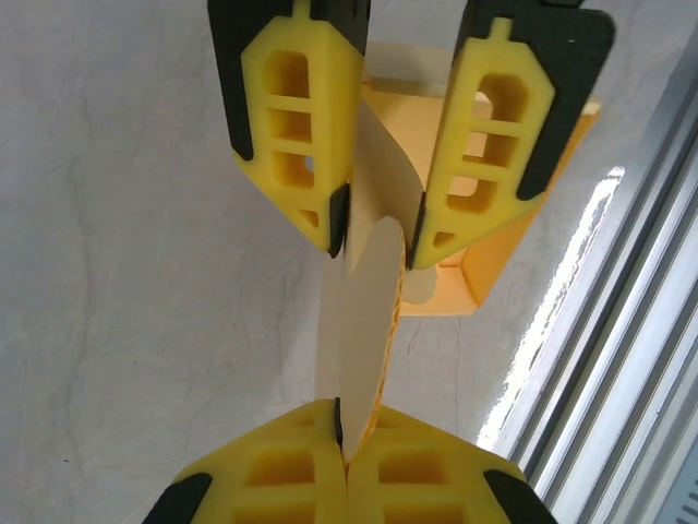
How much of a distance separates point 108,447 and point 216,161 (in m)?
0.272

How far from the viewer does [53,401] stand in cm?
38.5

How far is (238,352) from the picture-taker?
0.366 metres

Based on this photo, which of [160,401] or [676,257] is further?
[160,401]

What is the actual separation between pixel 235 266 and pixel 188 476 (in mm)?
315

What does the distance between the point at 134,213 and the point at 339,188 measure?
1.068 feet

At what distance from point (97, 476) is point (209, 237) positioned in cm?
23.8

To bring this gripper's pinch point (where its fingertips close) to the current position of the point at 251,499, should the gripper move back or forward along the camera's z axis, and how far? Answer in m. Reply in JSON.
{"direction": "back", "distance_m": 0.036}

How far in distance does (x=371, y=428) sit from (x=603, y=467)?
0.355 meters

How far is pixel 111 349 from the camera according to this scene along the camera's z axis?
1.244ft

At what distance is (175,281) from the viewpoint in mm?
373

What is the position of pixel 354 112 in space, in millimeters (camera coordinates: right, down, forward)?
(3, -40, 115)

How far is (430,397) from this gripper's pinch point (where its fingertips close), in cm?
27.4

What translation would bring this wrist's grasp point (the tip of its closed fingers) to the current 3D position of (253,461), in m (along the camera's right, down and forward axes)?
(-0.015, -0.004, -0.025)

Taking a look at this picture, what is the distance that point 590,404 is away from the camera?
0.334 m

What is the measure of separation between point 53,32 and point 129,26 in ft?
0.241

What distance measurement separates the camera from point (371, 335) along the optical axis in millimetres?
77

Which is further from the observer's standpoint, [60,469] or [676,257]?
[60,469]

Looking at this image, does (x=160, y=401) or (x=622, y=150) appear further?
(x=160, y=401)

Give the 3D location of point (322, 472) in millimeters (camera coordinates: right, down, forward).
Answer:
(-3, 31, 63)

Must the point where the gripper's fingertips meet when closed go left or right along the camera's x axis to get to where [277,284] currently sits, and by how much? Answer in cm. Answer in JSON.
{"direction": "left", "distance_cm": 5.6}

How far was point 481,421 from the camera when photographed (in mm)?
342

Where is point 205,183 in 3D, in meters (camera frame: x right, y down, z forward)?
(-0.119, -0.069, 0.371)

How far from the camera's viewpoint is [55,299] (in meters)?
0.386

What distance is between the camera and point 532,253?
1.113 ft
